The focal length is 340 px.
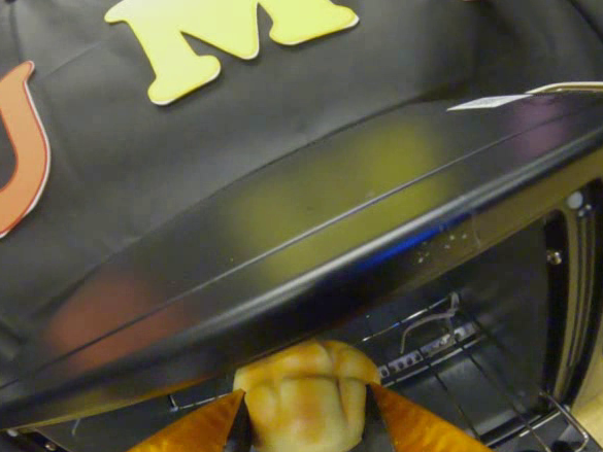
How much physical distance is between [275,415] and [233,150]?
38.8cm

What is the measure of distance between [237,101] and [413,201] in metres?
0.42

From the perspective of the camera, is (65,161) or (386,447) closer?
(386,447)

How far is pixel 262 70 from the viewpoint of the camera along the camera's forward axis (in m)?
0.43

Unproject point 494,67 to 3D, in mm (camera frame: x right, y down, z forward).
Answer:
(326, -332, 454)

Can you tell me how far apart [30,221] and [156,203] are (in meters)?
0.23

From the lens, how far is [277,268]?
6.7 cm

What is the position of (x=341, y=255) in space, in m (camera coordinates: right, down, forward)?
(0.007, 0.006, 0.060)

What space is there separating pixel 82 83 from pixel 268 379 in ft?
1.79

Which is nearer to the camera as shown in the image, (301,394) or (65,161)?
(301,394)

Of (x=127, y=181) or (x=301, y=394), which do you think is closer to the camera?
(x=301, y=394)

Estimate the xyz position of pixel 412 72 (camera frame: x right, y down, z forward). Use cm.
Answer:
(16.2, -27.1, 44.0)

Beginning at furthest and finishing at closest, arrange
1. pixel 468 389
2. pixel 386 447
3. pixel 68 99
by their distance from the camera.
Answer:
pixel 68 99
pixel 468 389
pixel 386 447

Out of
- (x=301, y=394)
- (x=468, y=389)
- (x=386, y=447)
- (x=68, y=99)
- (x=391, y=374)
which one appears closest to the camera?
(x=386, y=447)

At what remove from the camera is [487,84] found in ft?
1.50

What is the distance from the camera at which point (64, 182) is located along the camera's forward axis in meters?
0.41

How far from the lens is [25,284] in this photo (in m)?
0.41

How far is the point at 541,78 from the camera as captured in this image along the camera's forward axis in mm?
467

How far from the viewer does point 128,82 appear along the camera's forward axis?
41.2 cm

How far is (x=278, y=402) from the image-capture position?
114 mm

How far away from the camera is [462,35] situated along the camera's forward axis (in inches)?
17.11

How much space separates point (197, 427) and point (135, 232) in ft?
1.28

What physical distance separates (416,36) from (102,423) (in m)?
0.63
